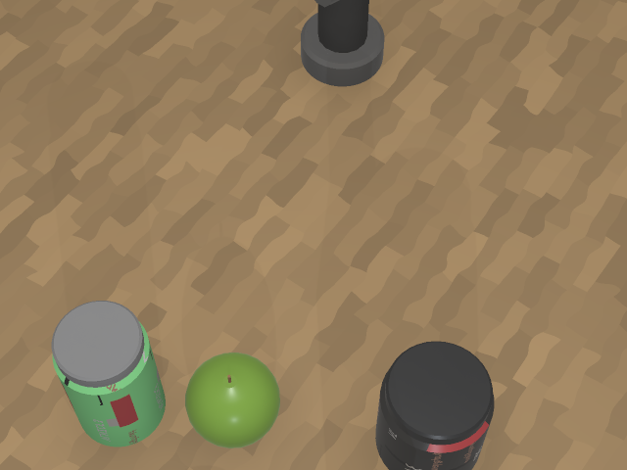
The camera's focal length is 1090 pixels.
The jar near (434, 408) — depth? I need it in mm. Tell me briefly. 827 mm from the camera.
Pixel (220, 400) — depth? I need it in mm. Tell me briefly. 870 mm from the camera.
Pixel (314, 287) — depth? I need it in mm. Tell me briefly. 1005 mm from the camera.
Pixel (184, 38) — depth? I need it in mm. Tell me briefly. 1169 mm from the camera.
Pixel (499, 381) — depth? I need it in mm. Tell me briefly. 954 mm from the camera.
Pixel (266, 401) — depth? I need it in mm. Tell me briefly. 881 mm from the camera.
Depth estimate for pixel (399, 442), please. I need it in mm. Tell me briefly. Somewhere near 843 mm.
